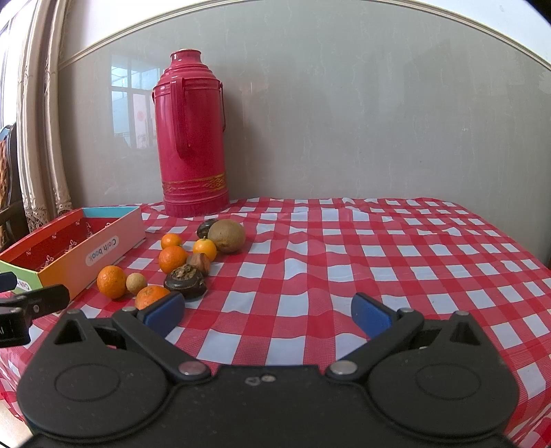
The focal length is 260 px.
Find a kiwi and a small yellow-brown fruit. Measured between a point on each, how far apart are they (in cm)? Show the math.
Kiwi: at (226, 234), depth ≈ 34.4 cm
Small yellow-brown fruit: at (136, 282), depth ≈ 25.5 cm
Offset across the image ≈ 10.5 cm
Depth offset = 34.4 - 25.5 = 8.9 cm
Straight-line distance = √(offset across the image² + depth offset²) = √(10.5² + 8.9²) = 13.8 cm
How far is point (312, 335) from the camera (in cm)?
20.3
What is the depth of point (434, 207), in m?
0.500
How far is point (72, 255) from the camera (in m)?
0.249
